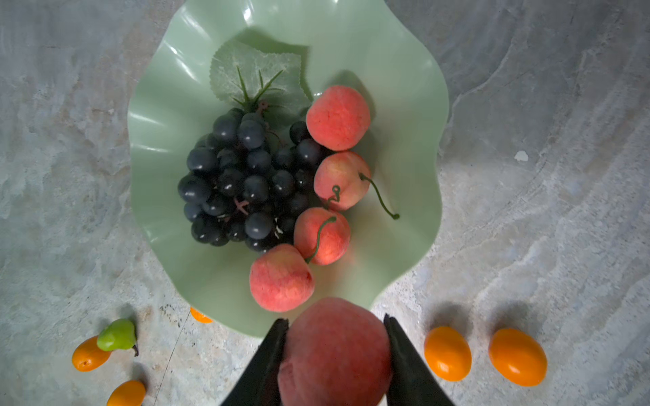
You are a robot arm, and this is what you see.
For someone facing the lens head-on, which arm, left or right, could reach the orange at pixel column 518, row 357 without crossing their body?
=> left
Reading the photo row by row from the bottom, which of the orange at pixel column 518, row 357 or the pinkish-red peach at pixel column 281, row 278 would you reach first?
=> the orange
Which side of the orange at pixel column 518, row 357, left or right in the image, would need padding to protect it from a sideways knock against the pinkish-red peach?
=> left
